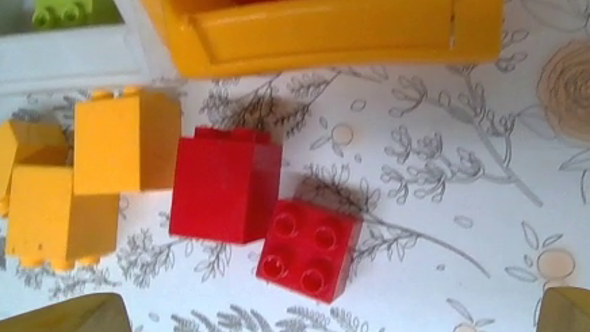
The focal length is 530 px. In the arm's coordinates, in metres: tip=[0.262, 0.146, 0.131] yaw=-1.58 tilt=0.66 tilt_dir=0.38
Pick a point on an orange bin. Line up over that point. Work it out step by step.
Orange bin: pixel (324, 39)
Going straight down, the gripper lands at: (418, 250)
Error right in the image: about -0.025 m
Error up in the image: about 0.077 m
Image right, in the arm's axes = (cos(yaw), sin(yaw)) = (cos(-1.58), sin(-1.58)) = (-0.009, -1.000)
Image up, in the arm's axes = (-sin(yaw), cos(yaw)) = (1.000, -0.009)
Move = error right * image right + error up * image up = -0.025 * (-0.009, -1.000) + 0.077 * (1.000, -0.009) = (0.077, 0.024) m
Goal = tip + move = (0.262, 0.146) + (0.077, 0.024) = (0.339, 0.170) m
Distance to move = sqrt(0.077^2 + 0.024^2) = 0.081 m
Lined up before moving (within 0.02 m)? 0.081 >= 0.02, so no
